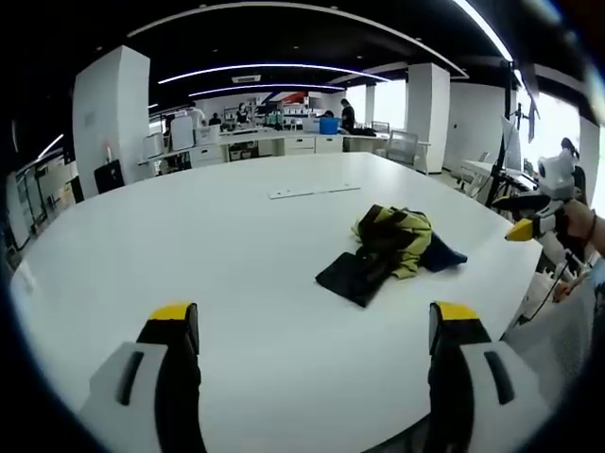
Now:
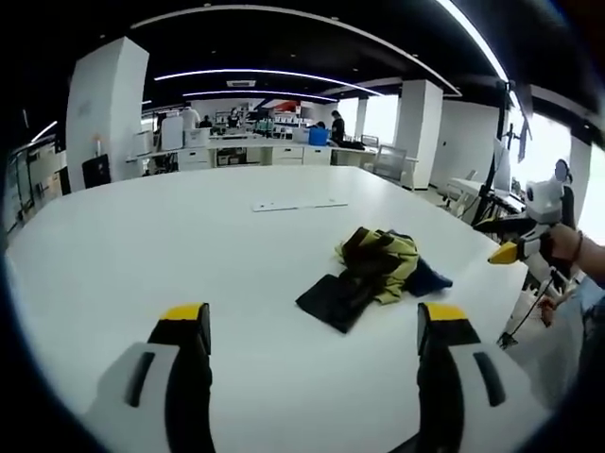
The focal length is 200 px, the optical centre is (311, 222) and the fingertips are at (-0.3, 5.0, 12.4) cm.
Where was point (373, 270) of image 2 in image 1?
[388, 245]
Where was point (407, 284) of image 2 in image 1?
[423, 259]
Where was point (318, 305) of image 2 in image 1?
[336, 281]
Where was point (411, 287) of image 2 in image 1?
[427, 262]
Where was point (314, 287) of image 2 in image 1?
[332, 265]
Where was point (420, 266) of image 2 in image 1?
[434, 241]
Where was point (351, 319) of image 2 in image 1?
[369, 293]
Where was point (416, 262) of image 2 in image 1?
[430, 237]
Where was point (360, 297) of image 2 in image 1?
[377, 272]
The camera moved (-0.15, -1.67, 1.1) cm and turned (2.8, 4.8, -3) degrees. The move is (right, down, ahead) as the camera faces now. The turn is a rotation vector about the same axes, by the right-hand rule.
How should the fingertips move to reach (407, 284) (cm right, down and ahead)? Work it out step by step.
Same point in image 1: (423, 259)
Lens distortion: too large to triangulate
Depth by eye ≈ 31.1 cm
Right of the camera ≈ 16.9 cm
Down from the camera ≈ 10.9 cm
Offset = (right, down, depth) - fingertips = (16.9, 10.9, 31.1) - (-0.3, 5.0, 12.4) = (17.2, 5.9, 18.7) cm
Between the fingers? no
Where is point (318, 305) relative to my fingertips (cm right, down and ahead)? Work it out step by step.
Same point in image 1: (336, 281)
Lens distortion: too large to triangulate
Depth by eye ≈ 27.1 cm
Right of the camera ≈ 0.9 cm
Down from the camera ≈ 11.9 cm
Offset = (right, down, depth) - fingertips = (0.9, 11.9, 27.1) - (-0.3, 5.0, 12.4) = (1.2, 6.9, 14.7) cm
Between the fingers? no
